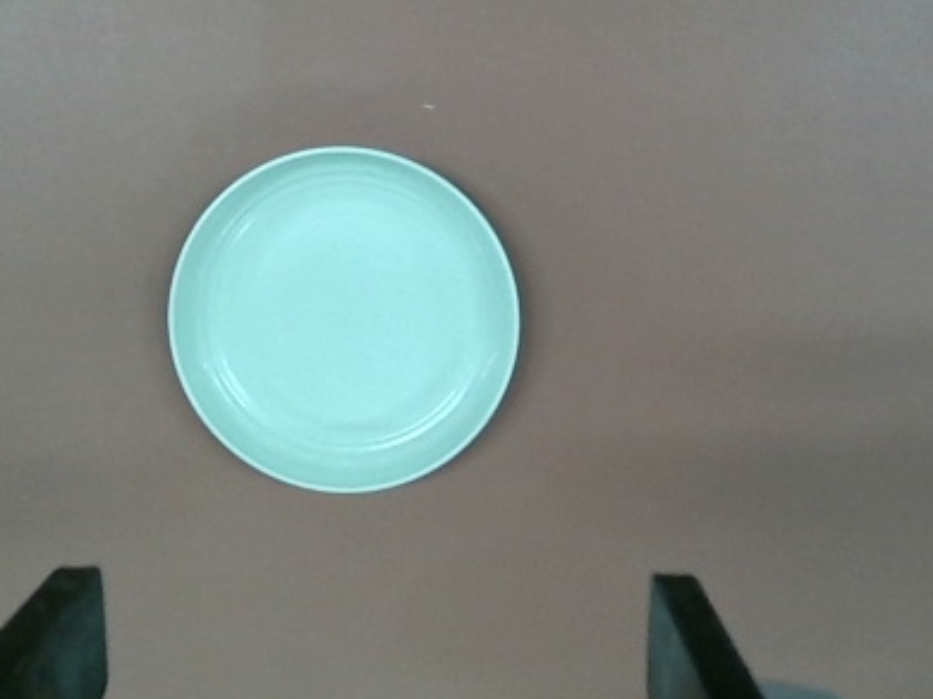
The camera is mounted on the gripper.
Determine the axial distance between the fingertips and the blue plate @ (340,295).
Only counting the approach direction, the blue plate is forward of the fingertip plane by 14.9 in.

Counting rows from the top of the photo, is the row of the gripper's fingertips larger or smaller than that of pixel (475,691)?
The row number is smaller for the gripper's fingertips.

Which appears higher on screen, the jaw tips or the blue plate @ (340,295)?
In the image, the blue plate @ (340,295) appears higher than the jaw tips.

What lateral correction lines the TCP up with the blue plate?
The TCP must translate sideways to align with the blue plate, by 1.8 in left.

